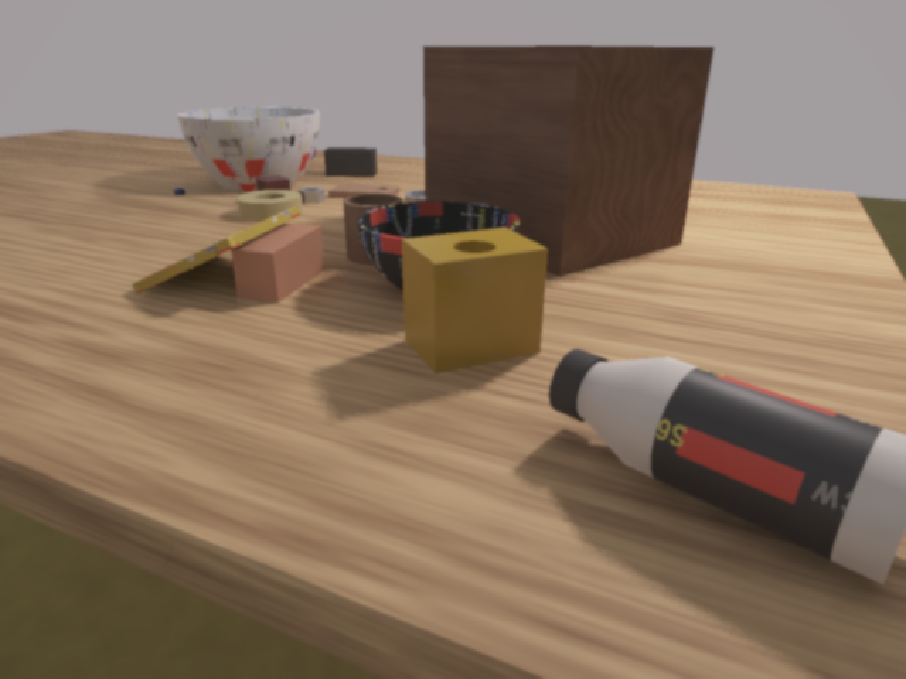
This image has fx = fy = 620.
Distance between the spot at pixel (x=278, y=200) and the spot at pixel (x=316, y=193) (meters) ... 0.07 meters
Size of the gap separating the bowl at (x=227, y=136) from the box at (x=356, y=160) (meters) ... 0.02 meters
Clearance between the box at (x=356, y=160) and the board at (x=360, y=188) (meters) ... 0.09 meters
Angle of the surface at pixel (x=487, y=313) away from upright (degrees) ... 0 degrees
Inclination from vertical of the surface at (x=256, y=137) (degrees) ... 10 degrees
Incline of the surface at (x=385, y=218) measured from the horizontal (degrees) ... 82 degrees
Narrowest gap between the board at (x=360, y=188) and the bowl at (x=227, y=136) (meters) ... 0.05 meters
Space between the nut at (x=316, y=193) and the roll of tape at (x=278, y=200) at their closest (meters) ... 0.02 meters
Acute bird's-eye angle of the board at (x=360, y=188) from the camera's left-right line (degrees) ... 9 degrees
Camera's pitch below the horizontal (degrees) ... 25 degrees
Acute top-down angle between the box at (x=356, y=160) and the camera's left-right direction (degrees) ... 3 degrees
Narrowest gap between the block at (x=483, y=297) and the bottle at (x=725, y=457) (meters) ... 0.06 meters
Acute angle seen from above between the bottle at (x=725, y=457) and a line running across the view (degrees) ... 43 degrees
